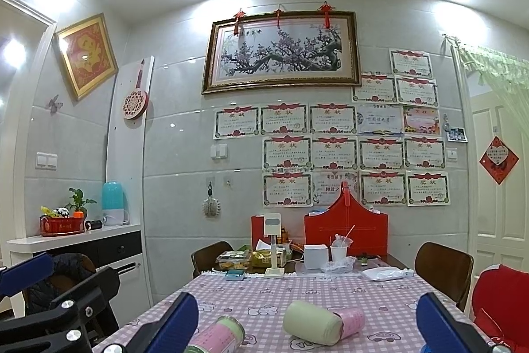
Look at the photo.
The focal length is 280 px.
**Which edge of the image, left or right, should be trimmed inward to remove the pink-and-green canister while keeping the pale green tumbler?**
left

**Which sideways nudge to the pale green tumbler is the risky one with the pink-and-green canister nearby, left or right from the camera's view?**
left

